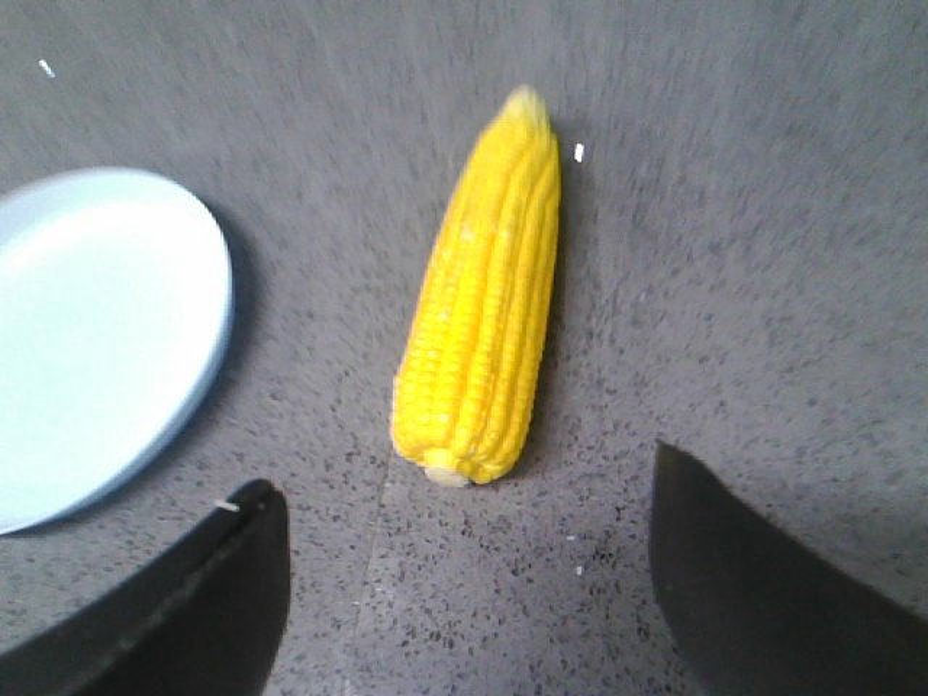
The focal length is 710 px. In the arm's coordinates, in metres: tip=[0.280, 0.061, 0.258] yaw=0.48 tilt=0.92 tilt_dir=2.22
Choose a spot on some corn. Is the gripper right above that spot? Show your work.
Corn: pixel (466, 380)
Spot straight below the gripper: (575, 647)
Error right in the picture ≈ -0.022 m
Error up in the picture ≈ 0.076 m
Picture right, in the arm's axes = (cos(yaw), sin(yaw)) = (cos(0.48), sin(0.48)) = (0.887, 0.462)
Picture up, in the arm's axes = (-sin(yaw), cos(yaw)) = (-0.462, 0.887)
Move = error right * picture right + error up * picture up = -0.022 * (0.887, 0.462) + 0.076 * (-0.462, 0.887) = (-0.055, 0.057) m
Target = tip + move = (0.280, 0.061) + (-0.055, 0.057) = (0.225, 0.118) m
Distance to move = sqrt((-0.055)^2 + 0.057^2) = 0.079 m
Lined up (within 0.02 m)? 0.079 >= 0.02, so no
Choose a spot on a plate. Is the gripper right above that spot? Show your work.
Plate: pixel (118, 271)
Spot straight below the gripper: (575, 647)
Error right in the picture ≈ -0.205 m
Error up in the picture ≈ 0.176 m
Picture right, in the arm's axes = (cos(yaw), sin(yaw)) = (cos(0.48), sin(0.48)) = (0.887, 0.462)
Picture up, in the arm's axes = (-sin(yaw), cos(yaw)) = (-0.462, 0.887)
Move = error right * picture right + error up * picture up = -0.205 * (0.887, 0.462) + 0.176 * (-0.462, 0.887) = (-0.263, 0.061) m
Target = tip + move = (0.280, 0.061) + (-0.263, 0.061) = (0.017, 0.122) m
Distance to move = sqrt((-0.263)^2 + 0.061^2) = 0.270 m
Lined up (within 0.02 m)? 0.270 >= 0.02, so no
